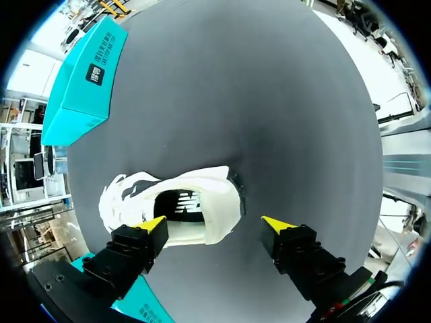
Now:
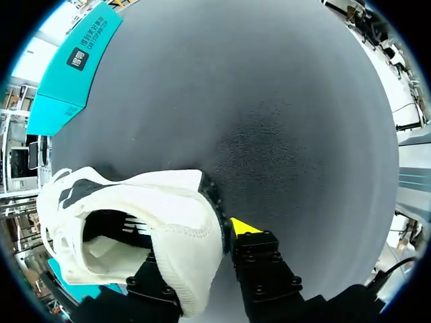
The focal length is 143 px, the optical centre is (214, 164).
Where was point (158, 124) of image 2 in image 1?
[188, 133]
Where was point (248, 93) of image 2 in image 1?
[257, 108]
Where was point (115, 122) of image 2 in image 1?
[145, 132]
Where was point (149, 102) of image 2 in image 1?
[177, 115]
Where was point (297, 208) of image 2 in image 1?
[298, 192]
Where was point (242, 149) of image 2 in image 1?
[255, 150]
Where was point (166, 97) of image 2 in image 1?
[192, 111]
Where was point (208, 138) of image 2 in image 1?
[230, 143]
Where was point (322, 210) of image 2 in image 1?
[318, 193]
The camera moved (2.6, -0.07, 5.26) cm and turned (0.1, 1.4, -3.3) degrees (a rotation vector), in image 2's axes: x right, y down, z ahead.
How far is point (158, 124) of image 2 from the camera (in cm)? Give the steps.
In image 1: (188, 133)
Lens distortion: too large to triangulate
Depth ≈ 16.0 cm
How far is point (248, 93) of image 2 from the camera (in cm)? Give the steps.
In image 1: (257, 108)
Lens distortion: too large to triangulate
Depth ≈ 14.3 cm
